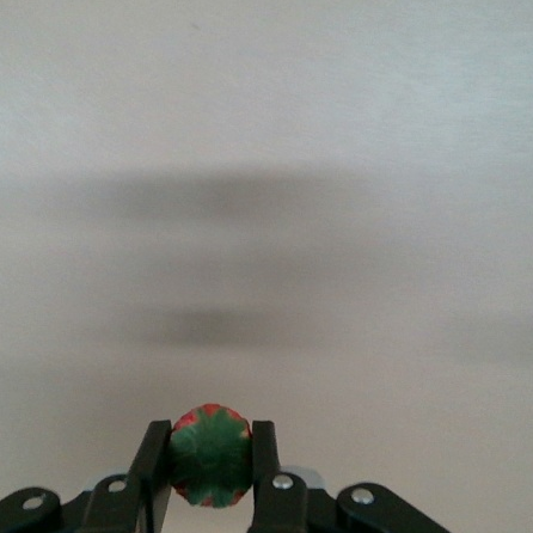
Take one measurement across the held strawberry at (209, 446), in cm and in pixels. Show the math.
True size ≈ 3.1 cm
Edges: (209, 404), (209, 507)
Size in the image = 507 - 404 = 103 px
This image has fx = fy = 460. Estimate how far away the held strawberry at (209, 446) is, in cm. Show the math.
Depth = focal length × true size / size in the image = 460 × 3.1 / 103 = 13.8 cm
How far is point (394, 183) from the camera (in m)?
0.283
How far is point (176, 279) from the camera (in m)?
0.330
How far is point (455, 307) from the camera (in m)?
0.296
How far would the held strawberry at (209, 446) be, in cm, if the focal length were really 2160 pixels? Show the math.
Depth = focal length × true size / size in the image = 2160 × 3.1 / 103 = 65.0 cm
